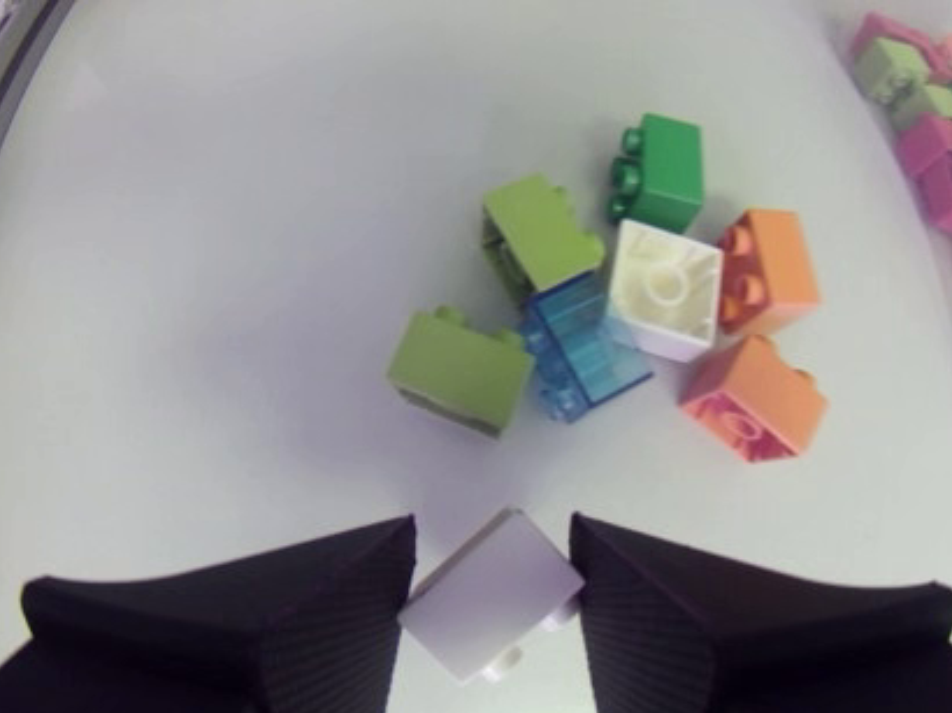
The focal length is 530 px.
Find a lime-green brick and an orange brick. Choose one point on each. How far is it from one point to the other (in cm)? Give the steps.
Lime-green brick: pixel (460, 370), depth ≈ 12.5 cm
Orange brick: pixel (769, 289), depth ≈ 13.4 cm
Difference across the image ≈ 8.9 cm
Depth difference = 13.4 − 12.5 = 0.9 cm
Distance = √(difference across the image² + depth difference²) = √(8.9² + 0.9²) = 8.9 cm
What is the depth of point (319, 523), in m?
0.146
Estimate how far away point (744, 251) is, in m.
0.143
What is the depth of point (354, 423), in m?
0.152
